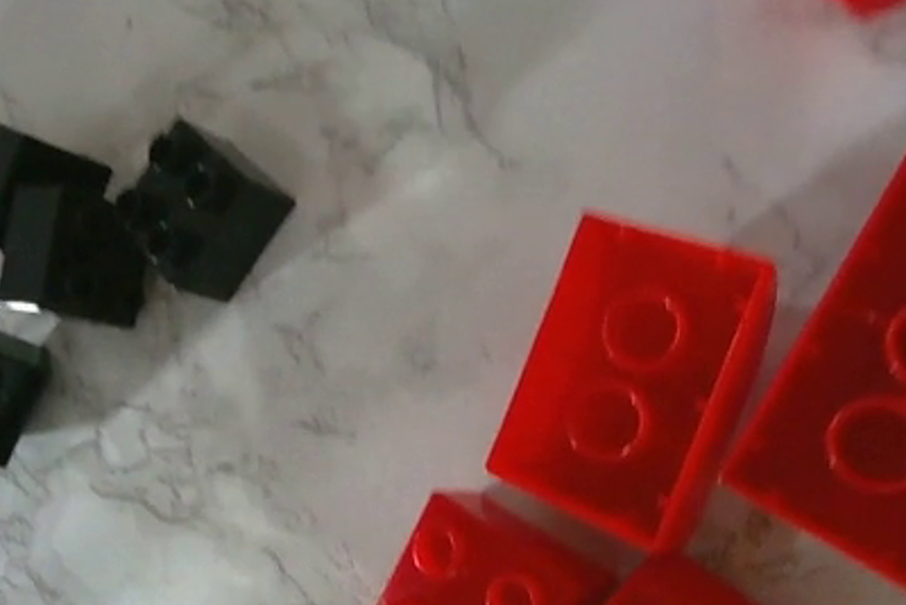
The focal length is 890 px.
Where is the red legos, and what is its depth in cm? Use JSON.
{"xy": [642, 372], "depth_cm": 14.4}
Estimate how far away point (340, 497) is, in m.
0.196
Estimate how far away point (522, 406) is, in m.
0.151
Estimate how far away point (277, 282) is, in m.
0.215
